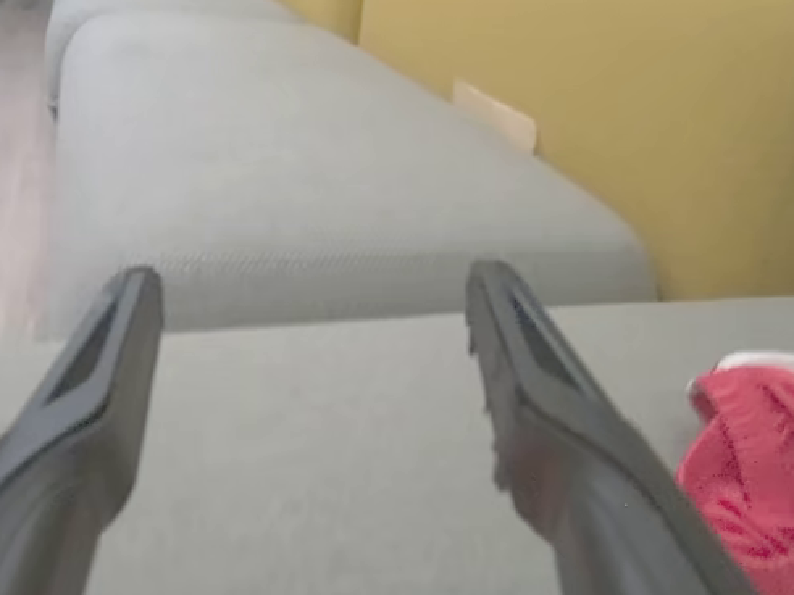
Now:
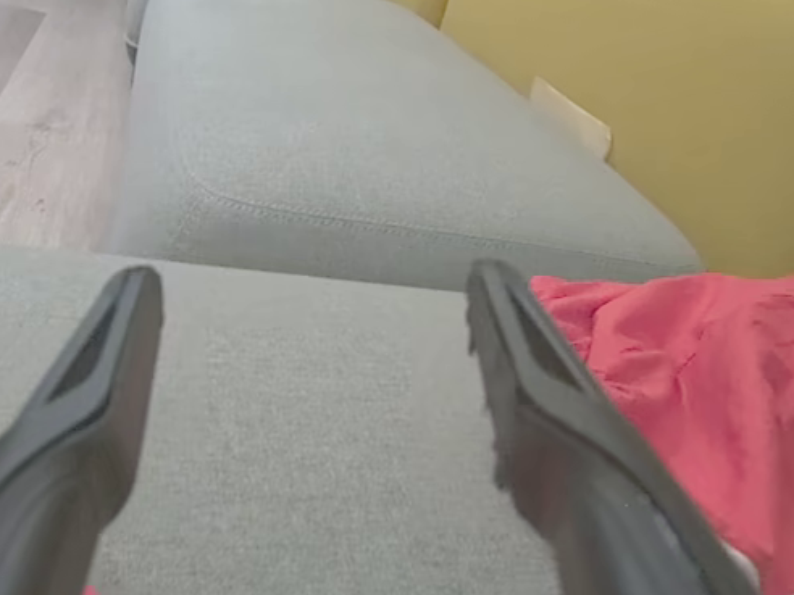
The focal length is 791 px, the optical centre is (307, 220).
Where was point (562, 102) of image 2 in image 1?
[486, 100]
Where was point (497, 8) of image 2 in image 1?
[411, 16]
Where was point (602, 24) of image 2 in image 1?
[512, 19]
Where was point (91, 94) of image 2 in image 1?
[20, 161]
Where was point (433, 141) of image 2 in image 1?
[359, 163]
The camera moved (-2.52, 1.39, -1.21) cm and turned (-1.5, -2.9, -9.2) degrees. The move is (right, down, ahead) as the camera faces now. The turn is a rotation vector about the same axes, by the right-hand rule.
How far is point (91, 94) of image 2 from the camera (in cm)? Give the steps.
Same point in image 1: (20, 161)
Lens distortion: small
With the camera's turn undone = (20, 161) rotated by (1.5, 2.9, 9.2) degrees = (78, 100)
Parallax in x = 78 - 91 = -13 px
Pixels from centre = 78 - 307 = -229 px
Depth = (focal length · move right - pixels from centre · move ahead) / parallax = (791 · (-2.52) - (-229) · (-1.21)) / (-13) = (-1993.32 - 277.09) / (-13) = -2270.41 / (-13) = 174.6 cm
